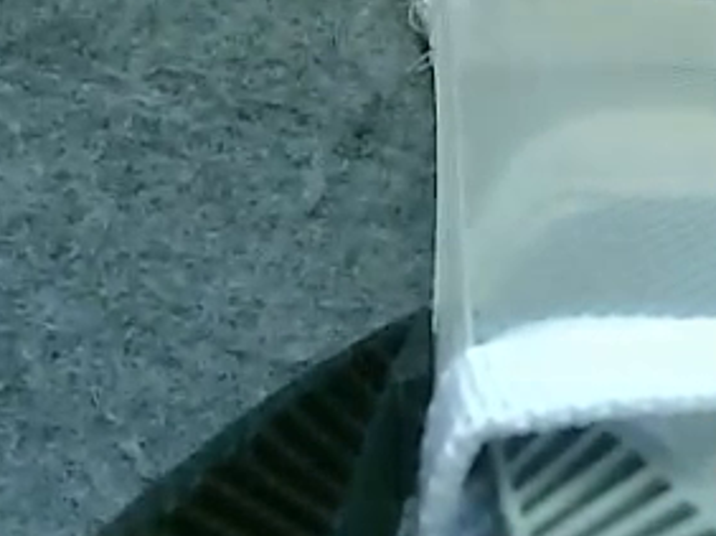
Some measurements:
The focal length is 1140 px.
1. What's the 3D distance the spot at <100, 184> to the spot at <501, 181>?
Approx. 102 millimetres
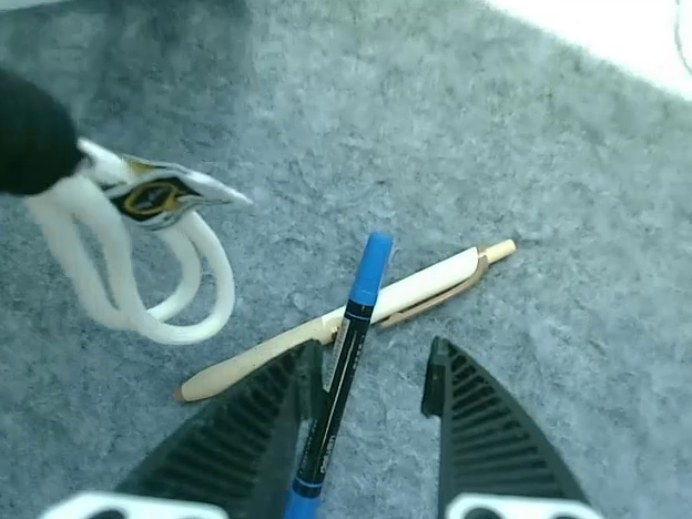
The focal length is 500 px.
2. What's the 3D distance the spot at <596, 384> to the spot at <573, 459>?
Approx. 30 millimetres
